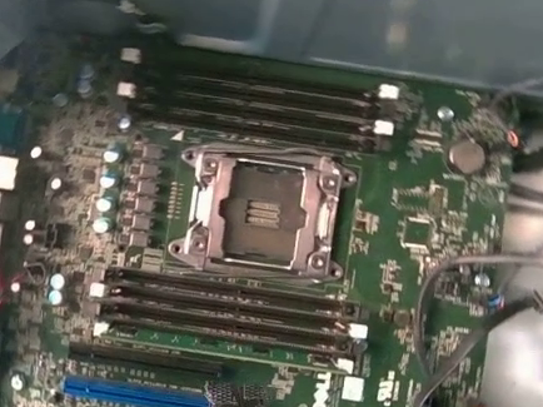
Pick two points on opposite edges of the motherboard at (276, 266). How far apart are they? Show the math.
Actual size ~ 25.5 cm
Edges: (6, 263), (429, 269)
Size in pixels = sqrt((429 - 6)**2 + (269 - 263)**2) = 423 px
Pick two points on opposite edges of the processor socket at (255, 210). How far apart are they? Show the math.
Actual size ~ 8.4 cm
Edges: (192, 206), (334, 217)
Size in pixels = sqrt((334 - 192)**2 + (217 - 206)**2) = 142 px
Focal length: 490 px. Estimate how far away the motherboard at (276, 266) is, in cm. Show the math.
Distance from the camera = focal length * actual size / size in pixels = 490 * 25.5 / 423 = 29.5 cm
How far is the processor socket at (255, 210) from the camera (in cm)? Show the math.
Distance from the camera = focal length * actual size / size in pixels = 490 * 8.4 / 142 = 29.0 cm
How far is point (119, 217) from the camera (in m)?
0.298
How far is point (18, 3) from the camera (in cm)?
23.9
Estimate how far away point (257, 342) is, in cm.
29.3
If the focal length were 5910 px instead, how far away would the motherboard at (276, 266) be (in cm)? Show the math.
Distance from the camera = focal length * actual size / size in pixels = 5910 * 25.5 / 423 = 356.3 cm
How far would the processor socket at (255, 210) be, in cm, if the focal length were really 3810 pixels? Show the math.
Distance from the camera = focal length * actual size / size in pixels = 3810 * 8.4 / 142 = 225.4 cm
